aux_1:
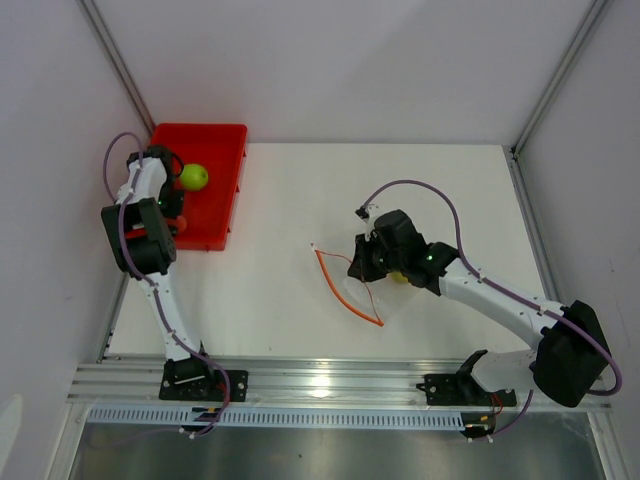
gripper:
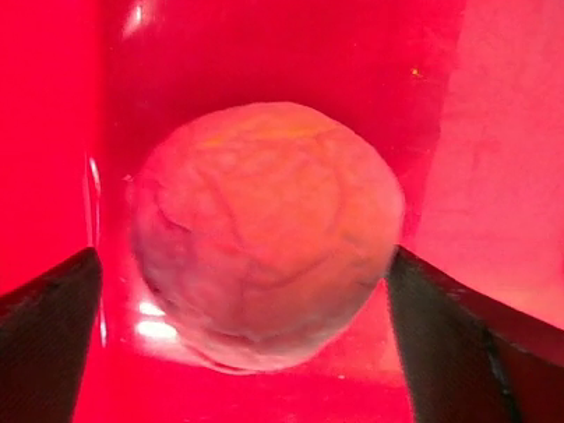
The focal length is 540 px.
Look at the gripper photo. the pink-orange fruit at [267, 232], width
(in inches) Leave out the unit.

2.6

